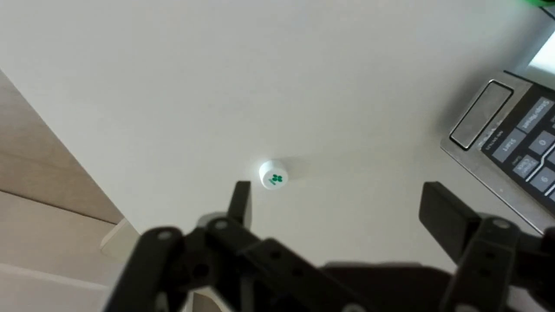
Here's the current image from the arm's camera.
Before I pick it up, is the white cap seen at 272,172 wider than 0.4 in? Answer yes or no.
Yes
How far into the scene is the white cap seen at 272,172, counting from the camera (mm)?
337
